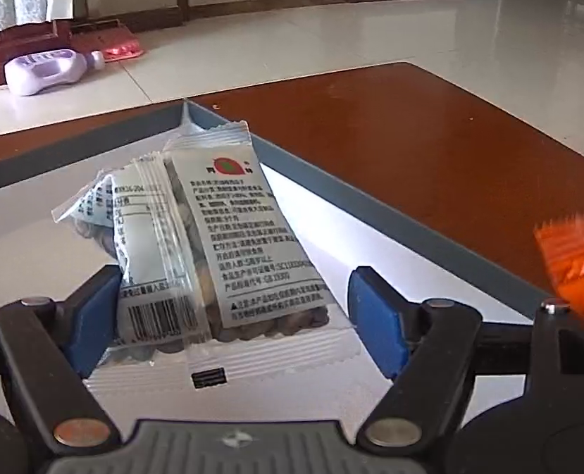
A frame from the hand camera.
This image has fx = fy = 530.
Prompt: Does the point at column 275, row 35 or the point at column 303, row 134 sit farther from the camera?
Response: The point at column 275, row 35

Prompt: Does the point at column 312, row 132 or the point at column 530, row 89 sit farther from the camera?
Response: The point at column 530, row 89

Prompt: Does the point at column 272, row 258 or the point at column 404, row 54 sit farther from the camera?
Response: The point at column 404, row 54

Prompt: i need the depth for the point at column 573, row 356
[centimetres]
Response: ~8.6 cm

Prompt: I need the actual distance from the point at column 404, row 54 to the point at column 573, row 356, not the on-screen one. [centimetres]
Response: ~208.2 cm

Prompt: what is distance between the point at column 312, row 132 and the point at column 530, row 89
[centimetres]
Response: ~170.7 cm

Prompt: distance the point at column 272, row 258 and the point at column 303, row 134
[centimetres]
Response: ~24.3 cm

